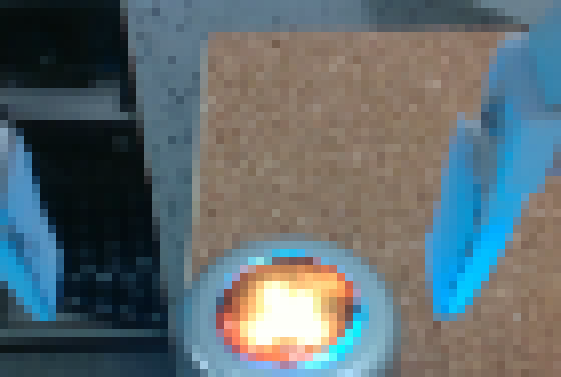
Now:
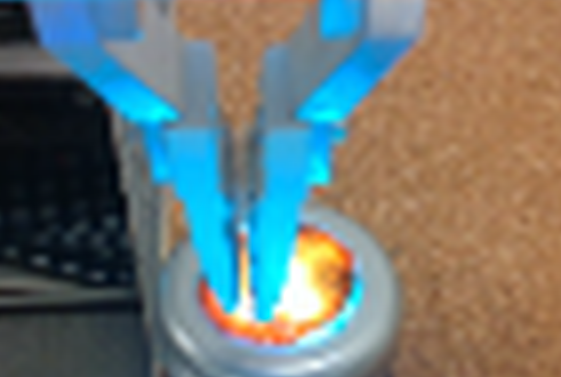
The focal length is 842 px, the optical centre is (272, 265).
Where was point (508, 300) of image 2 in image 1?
[504, 334]
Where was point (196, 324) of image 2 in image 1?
[212, 345]
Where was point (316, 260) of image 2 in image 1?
[323, 291]
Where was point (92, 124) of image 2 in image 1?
[128, 166]
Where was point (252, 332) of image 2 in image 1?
[262, 354]
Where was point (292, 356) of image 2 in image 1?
[298, 376]
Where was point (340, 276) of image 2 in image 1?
[343, 305]
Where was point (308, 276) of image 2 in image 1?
[315, 305]
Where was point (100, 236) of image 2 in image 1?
[132, 276]
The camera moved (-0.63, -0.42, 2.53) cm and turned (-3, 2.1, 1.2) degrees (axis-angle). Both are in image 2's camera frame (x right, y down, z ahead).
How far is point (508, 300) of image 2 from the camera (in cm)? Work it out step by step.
Same point in image 1: (504, 334)
Lens distortion: small
Without the rotation = (504, 334) rotated by (3, -2.1, -1.2) degrees = (471, 285)
Parallax in x = 471 - 508 = -37 px
Pixels from centre = 471 - 272 = 199 px
Depth = (focal length * move right - pixels from centre * move ahead) / parallax = (842 * (-0.63) - 199 * 2.53) / (-37) = (-530.46 - 503.47) / (-37) = -1033.93 / (-37) = 27.9 cm
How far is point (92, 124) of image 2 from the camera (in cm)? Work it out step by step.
Same point in image 1: (128, 166)
Lens distortion: small
Without the rotation = (128, 166) rotated by (3, -2.1, -1.2) degrees = (92, 124)
Parallax in x = 92 - 92 = 0 px, too small to triangulate
Depth by eye ≈ 191.8 cm
